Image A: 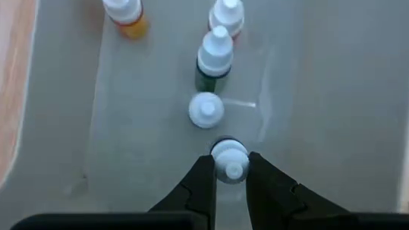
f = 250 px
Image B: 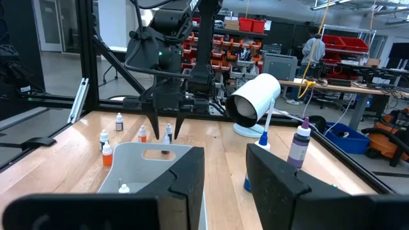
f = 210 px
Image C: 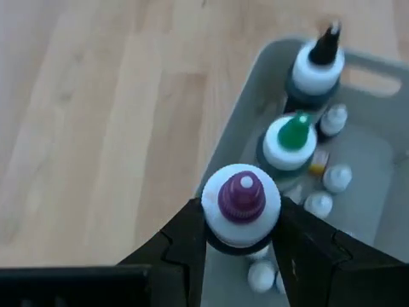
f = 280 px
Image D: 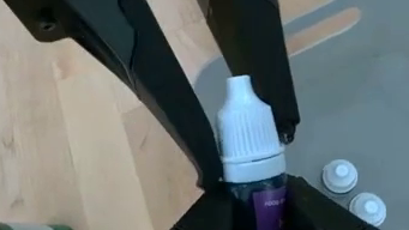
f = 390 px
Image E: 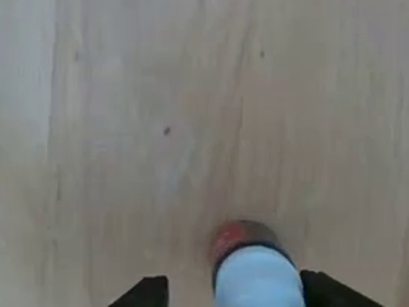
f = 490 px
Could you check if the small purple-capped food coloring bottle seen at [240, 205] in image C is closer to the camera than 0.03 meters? No
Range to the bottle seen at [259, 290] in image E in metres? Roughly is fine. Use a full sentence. The estimated depth of the bottle seen at [259, 290] in image E from the camera is 0.09 meters.
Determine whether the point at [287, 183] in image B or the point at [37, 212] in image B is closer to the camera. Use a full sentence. Of the point at [37, 212] in image B and the point at [287, 183] in image B, the one nearer the lens is the point at [37, 212] in image B.
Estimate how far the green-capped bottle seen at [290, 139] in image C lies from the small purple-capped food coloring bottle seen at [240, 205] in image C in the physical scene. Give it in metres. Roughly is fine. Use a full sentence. A string stretched from the small purple-capped food coloring bottle seen at [240, 205] in image C to the green-capped bottle seen at [290, 139] in image C would measure 0.08 meters.
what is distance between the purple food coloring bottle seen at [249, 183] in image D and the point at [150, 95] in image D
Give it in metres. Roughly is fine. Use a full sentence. The estimated distance from the point at [150, 95] in image D to the purple food coloring bottle seen at [249, 183] in image D is 0.03 meters.
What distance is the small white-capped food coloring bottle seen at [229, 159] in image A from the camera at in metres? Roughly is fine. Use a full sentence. The z-distance from the camera to the small white-capped food coloring bottle seen at [229, 159] in image A is 0.09 meters.
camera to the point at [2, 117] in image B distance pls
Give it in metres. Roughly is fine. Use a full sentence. The range from the camera to the point at [2, 117] in image B is 2.29 meters.
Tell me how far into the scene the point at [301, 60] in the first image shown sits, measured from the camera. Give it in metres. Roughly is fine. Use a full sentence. The distance between the camera and the point at [301, 60] in the first image shown comes out to 0.16 meters.
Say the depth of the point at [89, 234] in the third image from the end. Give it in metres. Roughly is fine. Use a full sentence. Along the camera's viewing axis, the point at [89, 234] in the third image from the end is 0.25 meters out.
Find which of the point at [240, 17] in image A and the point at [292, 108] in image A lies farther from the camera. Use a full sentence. Of the point at [240, 17] in image A and the point at [292, 108] in image A, the one farther from the camera is the point at [292, 108] in image A.
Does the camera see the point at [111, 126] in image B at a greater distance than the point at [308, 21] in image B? No
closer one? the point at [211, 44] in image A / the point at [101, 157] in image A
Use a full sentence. Looking at the point at [211, 44] in image A and the point at [101, 157] in image A, what sits nearer the lens is the point at [211, 44] in image A.
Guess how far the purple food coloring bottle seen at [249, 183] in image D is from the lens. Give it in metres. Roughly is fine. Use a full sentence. The distance between the lens and the purple food coloring bottle seen at [249, 183] in image D is 0.09 meters.
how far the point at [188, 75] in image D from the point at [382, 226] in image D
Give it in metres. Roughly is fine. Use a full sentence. distance from the point at [188, 75] in image D to the point at [382, 226] in image D is roughly 0.16 meters
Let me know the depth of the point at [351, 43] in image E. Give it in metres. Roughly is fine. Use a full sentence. The depth of the point at [351, 43] in image E is 0.12 meters.
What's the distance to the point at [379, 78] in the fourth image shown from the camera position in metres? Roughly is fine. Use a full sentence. The point at [379, 78] in the fourth image shown appears at a camera distance of 0.24 meters.
